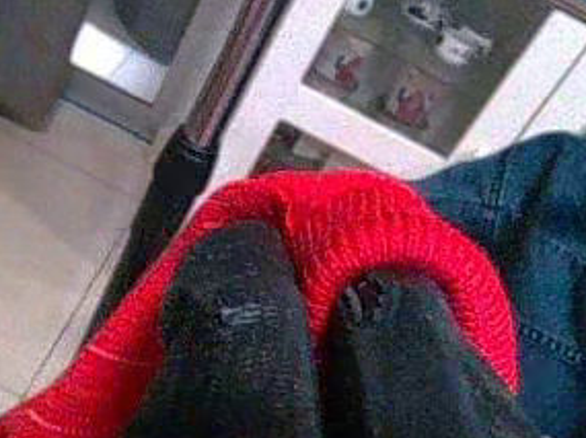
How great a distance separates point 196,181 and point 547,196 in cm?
23.2

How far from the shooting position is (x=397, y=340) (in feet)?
0.230

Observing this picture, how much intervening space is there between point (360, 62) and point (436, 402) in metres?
1.180

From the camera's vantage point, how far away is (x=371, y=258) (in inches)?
3.16

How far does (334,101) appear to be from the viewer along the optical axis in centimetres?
114.8

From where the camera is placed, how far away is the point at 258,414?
0.062m

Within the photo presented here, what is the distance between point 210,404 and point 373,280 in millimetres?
22

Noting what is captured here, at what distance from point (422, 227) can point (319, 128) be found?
1088 mm

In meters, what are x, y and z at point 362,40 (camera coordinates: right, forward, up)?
(0.099, 1.199, 0.257)

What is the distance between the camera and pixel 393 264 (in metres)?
0.081

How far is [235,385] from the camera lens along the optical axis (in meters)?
0.064

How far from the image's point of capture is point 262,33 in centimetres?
43.7

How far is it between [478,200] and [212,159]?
20.7cm

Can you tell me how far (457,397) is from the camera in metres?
0.065

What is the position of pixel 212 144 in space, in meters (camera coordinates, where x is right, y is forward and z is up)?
(-0.047, 0.474, 0.042)

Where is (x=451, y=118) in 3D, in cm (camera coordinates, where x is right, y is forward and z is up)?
(22.0, 118.0, 14.1)

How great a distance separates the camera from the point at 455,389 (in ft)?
0.216
